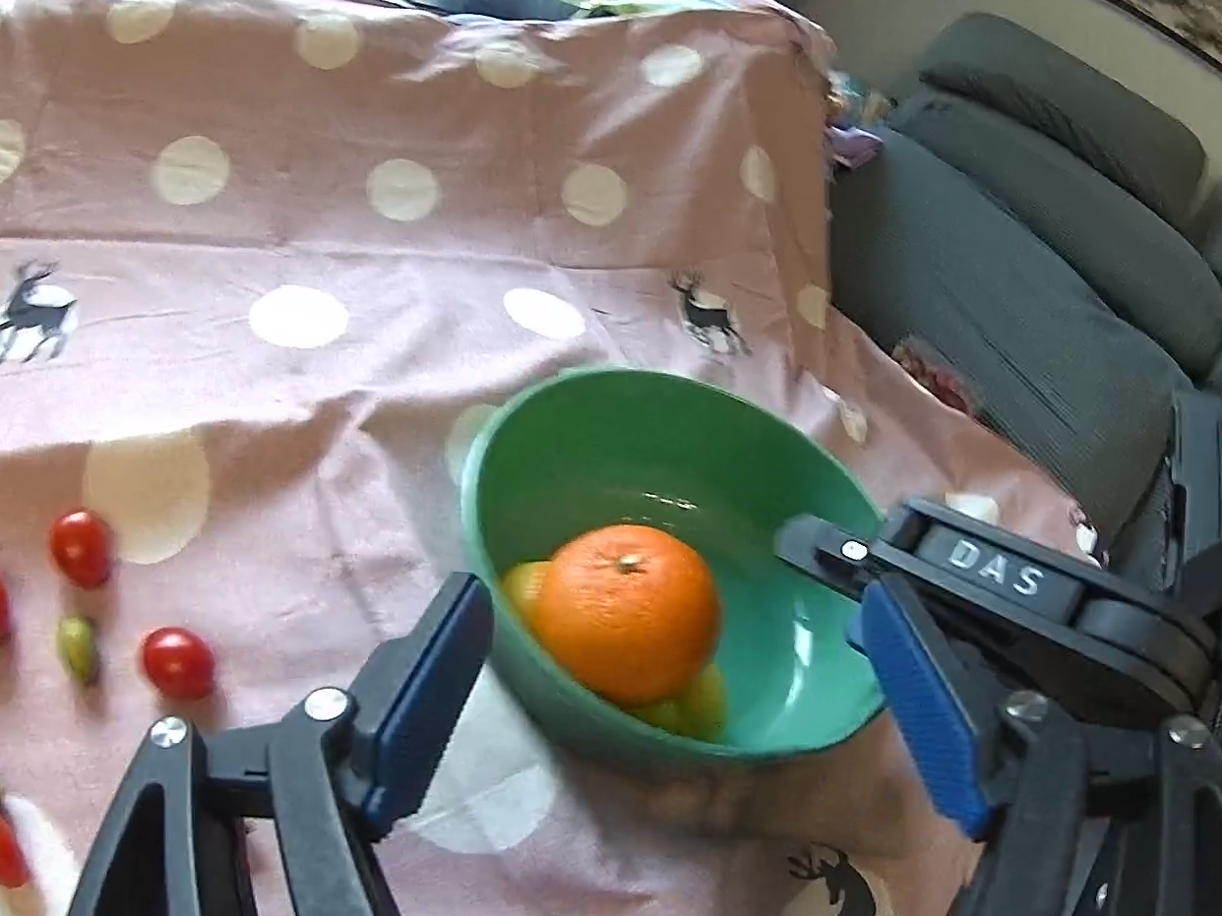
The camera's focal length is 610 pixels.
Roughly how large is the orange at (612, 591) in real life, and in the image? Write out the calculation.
True size ≈ 6.0 cm
Edge pixels: (571, 539), (688, 684)
Size in the image = √((688 - 571)² + (684 - 539)²) = 186 px
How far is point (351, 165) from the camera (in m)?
0.426
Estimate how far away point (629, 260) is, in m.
0.583
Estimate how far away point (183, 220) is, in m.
0.305
